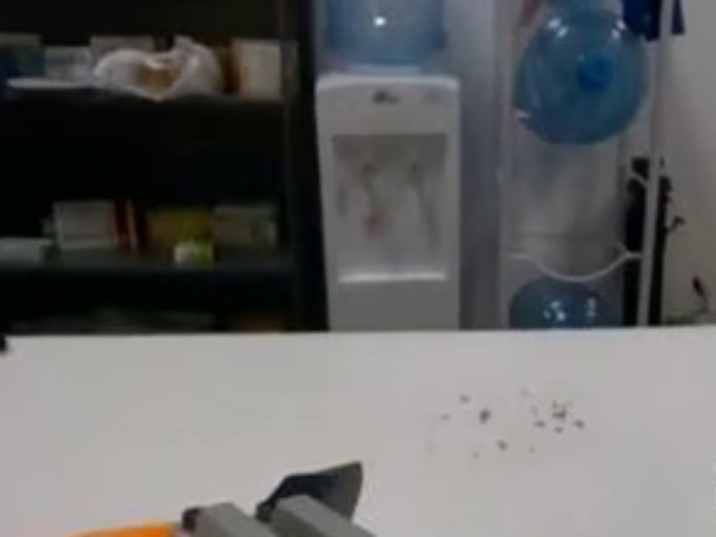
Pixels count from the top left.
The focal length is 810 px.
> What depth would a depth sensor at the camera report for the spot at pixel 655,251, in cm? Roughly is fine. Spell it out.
one hundred ninety-one centimetres
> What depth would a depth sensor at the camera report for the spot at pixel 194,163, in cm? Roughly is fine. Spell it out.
two hundred seven centimetres
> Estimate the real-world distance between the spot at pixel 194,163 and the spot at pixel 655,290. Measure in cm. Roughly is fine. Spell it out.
one hundred twenty-two centimetres
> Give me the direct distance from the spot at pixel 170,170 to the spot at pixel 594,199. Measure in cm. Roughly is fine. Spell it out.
one hundred eight centimetres
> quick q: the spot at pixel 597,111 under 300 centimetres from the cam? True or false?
true
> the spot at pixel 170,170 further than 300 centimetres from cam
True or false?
false
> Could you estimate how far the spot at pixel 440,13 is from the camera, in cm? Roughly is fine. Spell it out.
one hundred seventy-four centimetres
